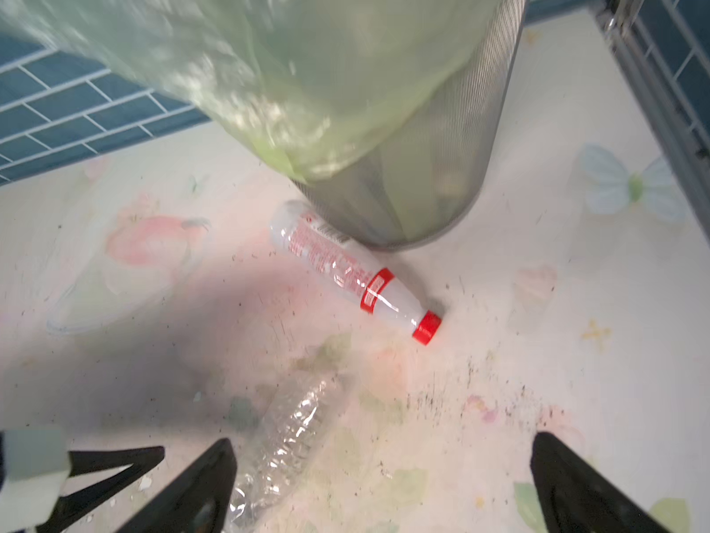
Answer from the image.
Q: At which pixel can you see a red-capped bottle, and how far away, in inches?
A: [351, 272], 11.6in
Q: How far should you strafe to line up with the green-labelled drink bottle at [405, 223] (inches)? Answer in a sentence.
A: I'd need a view that shows the green-labelled drink bottle, and this one doesn't.
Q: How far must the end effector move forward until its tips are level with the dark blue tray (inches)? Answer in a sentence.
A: There isn't a dark blue tray in this view.
